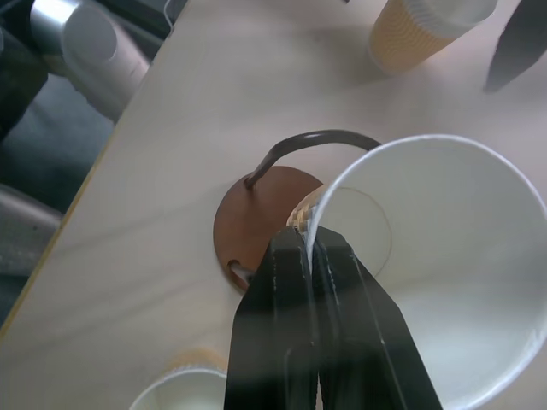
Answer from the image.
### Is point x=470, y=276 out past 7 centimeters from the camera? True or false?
true

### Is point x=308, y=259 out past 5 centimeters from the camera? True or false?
true

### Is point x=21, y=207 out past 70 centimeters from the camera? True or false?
false

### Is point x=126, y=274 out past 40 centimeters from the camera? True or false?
false

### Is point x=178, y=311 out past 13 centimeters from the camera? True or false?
true

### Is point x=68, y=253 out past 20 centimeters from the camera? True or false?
true

